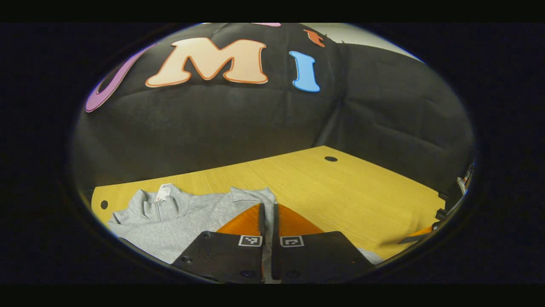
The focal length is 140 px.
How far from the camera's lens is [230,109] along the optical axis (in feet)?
1.449

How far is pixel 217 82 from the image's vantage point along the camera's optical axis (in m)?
0.383

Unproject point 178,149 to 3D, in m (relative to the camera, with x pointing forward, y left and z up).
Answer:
(0.426, 0.359, 0.036)

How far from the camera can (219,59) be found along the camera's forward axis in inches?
13.21

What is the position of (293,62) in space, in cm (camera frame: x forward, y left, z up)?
(44.9, -8.8, 46.5)

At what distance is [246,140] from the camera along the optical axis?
0.512 meters

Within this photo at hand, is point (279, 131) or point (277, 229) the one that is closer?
point (277, 229)

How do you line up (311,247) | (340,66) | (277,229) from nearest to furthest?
1. (311,247)
2. (277,229)
3. (340,66)

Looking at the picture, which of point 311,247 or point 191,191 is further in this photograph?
point 191,191

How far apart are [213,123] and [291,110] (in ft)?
1.049

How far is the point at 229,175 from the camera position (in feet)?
1.502

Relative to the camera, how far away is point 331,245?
60 millimetres

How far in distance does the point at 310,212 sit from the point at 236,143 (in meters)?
0.372

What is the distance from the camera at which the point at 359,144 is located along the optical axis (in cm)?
71.9

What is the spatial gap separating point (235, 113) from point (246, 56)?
26.6 centimetres

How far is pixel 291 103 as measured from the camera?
1.731 feet

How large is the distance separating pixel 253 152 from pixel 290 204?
0.973 feet
